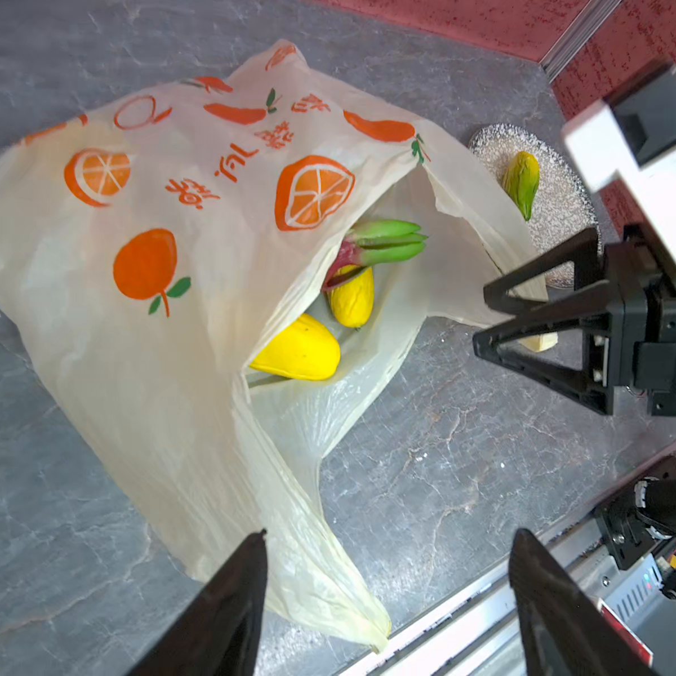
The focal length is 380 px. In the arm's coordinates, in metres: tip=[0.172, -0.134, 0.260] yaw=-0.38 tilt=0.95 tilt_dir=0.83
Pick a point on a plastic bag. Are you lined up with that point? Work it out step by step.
Plastic bag: pixel (133, 246)
Going straight down, the gripper lands at: (304, 531)
Error right in the picture ≈ -0.096 m
Error up in the picture ≈ 0.134 m
Picture right, in the arm's axes = (cos(yaw), sin(yaw)) = (cos(-0.38), sin(-0.38)) = (0.929, -0.371)
Picture up, in the arm's axes = (-sin(yaw), cos(yaw)) = (0.371, 0.929)
Move = error right × picture right + error up × picture up = -0.096 × (0.929, -0.371) + 0.134 × (0.371, 0.929) = (-0.039, 0.160) m
Target = tip + move = (0.172, -0.134) + (-0.039, 0.160) = (0.133, 0.026) m
Length of the move = √((-0.039)² + 0.160²) = 0.165 m
Lined up (within 0.02 m)? 0.165 ≥ 0.02, so no
